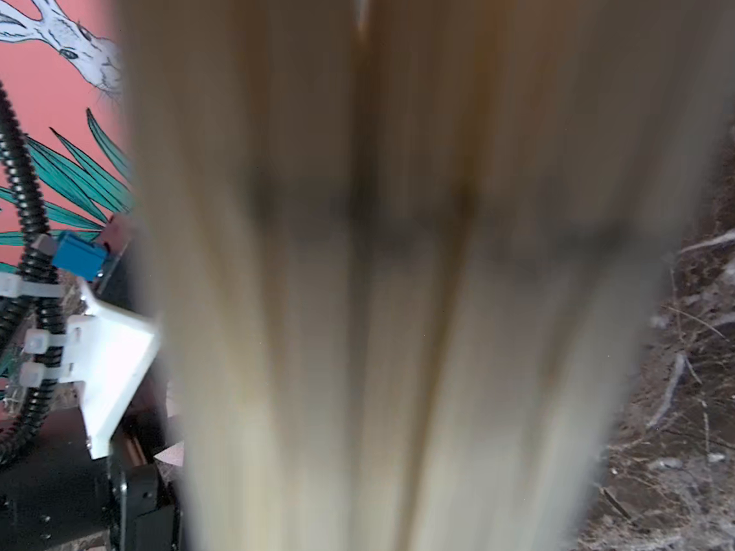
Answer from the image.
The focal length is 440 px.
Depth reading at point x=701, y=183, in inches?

10.6

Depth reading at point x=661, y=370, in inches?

9.8

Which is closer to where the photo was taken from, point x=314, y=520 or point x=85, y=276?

point x=314, y=520

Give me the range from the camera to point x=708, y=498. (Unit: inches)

8.7

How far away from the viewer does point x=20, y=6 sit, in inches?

17.3

